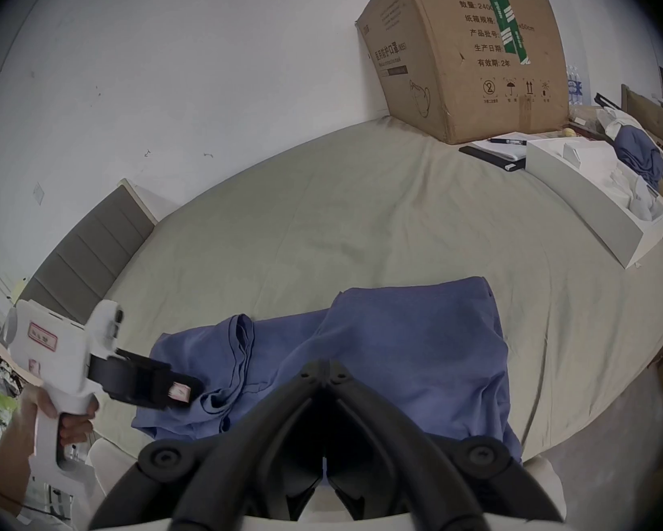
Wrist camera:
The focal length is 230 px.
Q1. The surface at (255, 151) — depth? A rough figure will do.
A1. 102 cm

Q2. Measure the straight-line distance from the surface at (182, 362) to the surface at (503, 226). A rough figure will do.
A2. 47 cm

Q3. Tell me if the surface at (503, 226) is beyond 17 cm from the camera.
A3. yes

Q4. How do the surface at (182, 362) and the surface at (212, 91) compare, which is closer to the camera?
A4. the surface at (182, 362)

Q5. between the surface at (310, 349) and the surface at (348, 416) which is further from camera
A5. the surface at (310, 349)

